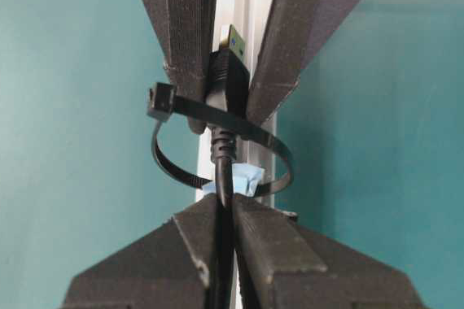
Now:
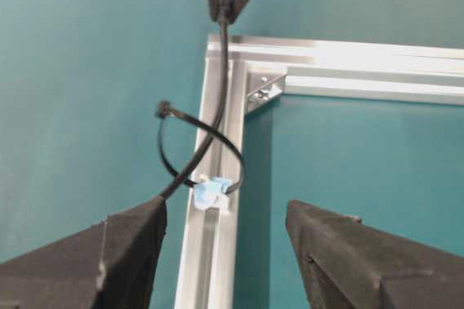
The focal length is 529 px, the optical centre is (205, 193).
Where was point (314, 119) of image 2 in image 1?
[384, 11]
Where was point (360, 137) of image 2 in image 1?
[457, 42]
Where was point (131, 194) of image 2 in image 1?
[107, 158]
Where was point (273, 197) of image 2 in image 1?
[324, 158]
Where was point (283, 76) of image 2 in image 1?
out of view
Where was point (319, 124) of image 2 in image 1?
[392, 20]
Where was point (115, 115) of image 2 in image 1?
[73, 15]
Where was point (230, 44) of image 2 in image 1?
out of view
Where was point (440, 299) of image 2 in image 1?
on the gripper
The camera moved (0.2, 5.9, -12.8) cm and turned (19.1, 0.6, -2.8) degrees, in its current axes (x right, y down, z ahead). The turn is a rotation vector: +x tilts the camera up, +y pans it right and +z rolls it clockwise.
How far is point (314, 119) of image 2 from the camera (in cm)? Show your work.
Match in image 1: (384, 11)
Lens distortion: small
Without the rotation = (384, 11) rotated by (-19.1, -0.6, 2.8) degrees = (373, 202)
Shift in y = 202 - 119 = 83 px
Pixels from centre = 202 - 193 = 9 px
Depth = (focal length * move down - pixels from centre * move ahead) / shift = (529 * 5.9 - 9 * (-12.8)) / 83 = (3121.1 - (-115.2)) / 83 = 3236.3 / 83 = 39.0 cm
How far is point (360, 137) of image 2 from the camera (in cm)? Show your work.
Match in image 1: (457, 42)
Lens distortion: small
Without the rotation = (457, 42) rotated by (-19.1, -0.6, 2.8) degrees = (445, 234)
Shift in y = 234 - 137 = 97 px
Pixels from centre = 234 - 193 = 41 px
Depth = (focal length * move down - pixels from centre * move ahead) / shift = (529 * 5.9 - 41 * (-12.8)) / 97 = (3121.1 - (-524.8)) / 97 = 3645.9 / 97 = 37.6 cm
